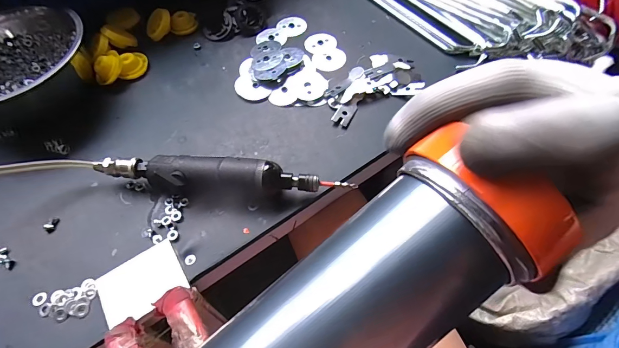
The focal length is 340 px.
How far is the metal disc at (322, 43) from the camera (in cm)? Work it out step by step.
Edge pixels: (304, 46), (336, 39)
True size across the view: about 4.9 cm
Size in pixels = sqrt((336 - 304)^2 + (46 - 39)^2) = 33 px
Distance from the camera = focal length * true size / size in pixels = 340 * 4.9 / 33 = 50.5 cm
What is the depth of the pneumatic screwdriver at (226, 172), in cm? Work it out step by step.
Edge pixels: (96, 171), (355, 184)
True size across the view: about 27.7 cm
Size in pixels = sqrt((355 - 96)^2 + (184 - 171)^2) = 259 px
Distance from the camera = focal length * true size / size in pixels = 340 * 27.7 / 259 = 36.4 cm
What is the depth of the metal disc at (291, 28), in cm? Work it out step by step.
Edge pixels: (276, 28), (306, 22)
True size across the view: about 4.7 cm
Size in pixels = sqrt((306 - 276)^2 + (28 - 22)^2) = 31 px
Distance from the camera = focal length * true size / size in pixels = 340 * 4.7 / 31 = 51.5 cm
